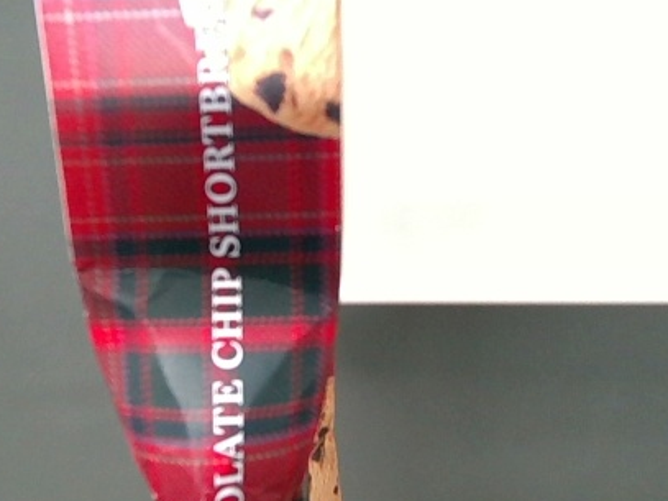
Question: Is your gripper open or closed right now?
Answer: I can't tell, because my gripper's fingers aren't clearly visible in this view.

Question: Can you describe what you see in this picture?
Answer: A red tartan package with white lettering and pictures of chocolate chip shortbread is on the left, next to a plain bright white object, against a grey background.

Question: Nearer to camera: the point at column 571, row 82, or the red cookie box at column 199, row 245?
Answer: the red cookie box

Question: Tell me the distance from the viewpoint to point column 347, row 334.
Answer: 45 cm

